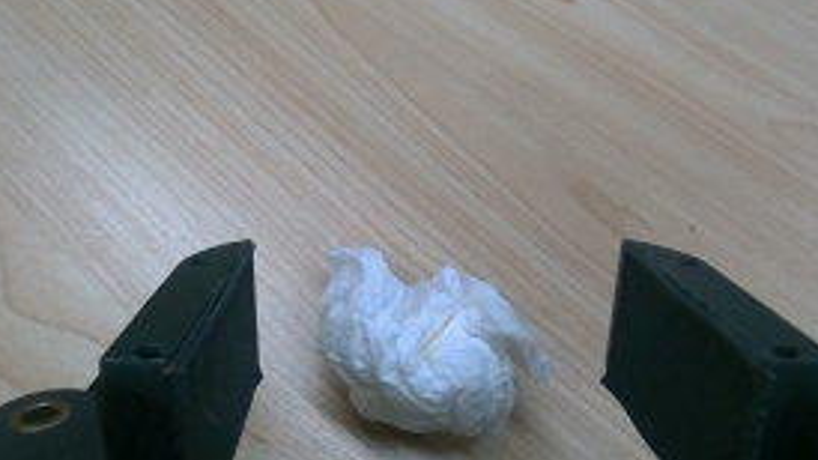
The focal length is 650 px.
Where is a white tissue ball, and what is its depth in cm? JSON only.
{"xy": [422, 342], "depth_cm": 11.0}
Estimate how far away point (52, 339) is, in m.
0.130
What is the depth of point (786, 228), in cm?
15.8
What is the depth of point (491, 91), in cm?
16.9
